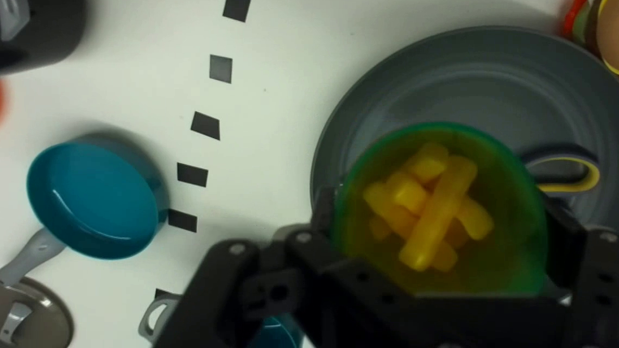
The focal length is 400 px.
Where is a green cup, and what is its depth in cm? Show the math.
Location: (500, 265)
Opposite edges: (335, 208), (543, 208)
Size in the image = 543 − 335 = 208 px
Real size ≈ 7.5 cm
Depth = focal length × real size ÷ size in the image = 400 × 7.5 ÷ 208 = 14.4 cm
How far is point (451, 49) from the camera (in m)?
0.279
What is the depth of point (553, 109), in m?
0.302
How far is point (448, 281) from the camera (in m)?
0.161
